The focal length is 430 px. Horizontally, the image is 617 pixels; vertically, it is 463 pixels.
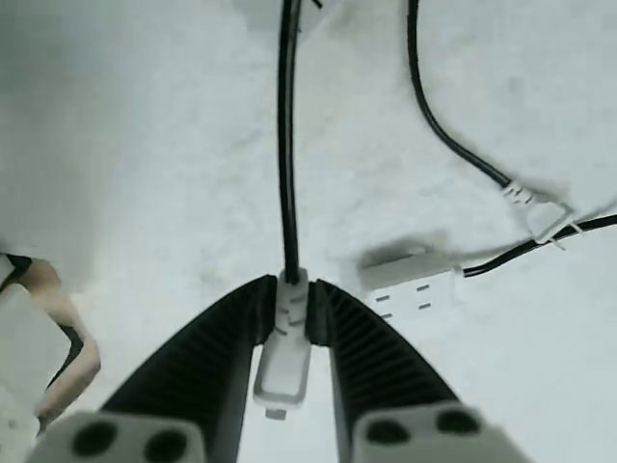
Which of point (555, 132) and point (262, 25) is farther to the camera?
point (555, 132)

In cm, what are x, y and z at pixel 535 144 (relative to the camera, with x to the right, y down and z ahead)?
(11.1, -4.5, 22.2)

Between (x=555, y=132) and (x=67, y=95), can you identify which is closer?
(x=67, y=95)

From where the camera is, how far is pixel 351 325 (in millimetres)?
111

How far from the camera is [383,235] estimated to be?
0.234 meters

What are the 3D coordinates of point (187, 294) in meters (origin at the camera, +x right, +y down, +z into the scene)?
(-0.070, 0.034, 0.236)

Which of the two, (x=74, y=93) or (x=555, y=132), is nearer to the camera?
(x=74, y=93)

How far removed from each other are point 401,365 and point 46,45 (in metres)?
0.190

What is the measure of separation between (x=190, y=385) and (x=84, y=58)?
6.29 inches

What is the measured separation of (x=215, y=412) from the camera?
0.082m

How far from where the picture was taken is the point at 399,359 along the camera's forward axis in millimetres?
98

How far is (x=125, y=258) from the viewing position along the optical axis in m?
0.223

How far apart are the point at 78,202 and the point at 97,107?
47 millimetres

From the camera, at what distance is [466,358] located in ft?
0.911

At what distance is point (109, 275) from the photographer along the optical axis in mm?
226

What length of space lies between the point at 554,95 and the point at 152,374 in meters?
0.215

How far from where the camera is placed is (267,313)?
124mm

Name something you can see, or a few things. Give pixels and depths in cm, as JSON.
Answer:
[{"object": "table", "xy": [145, 144], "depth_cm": 20.2}, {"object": "white plug", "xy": [281, 359], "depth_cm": 12.7}, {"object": "white socket strip", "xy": [409, 285], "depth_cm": 22.4}]
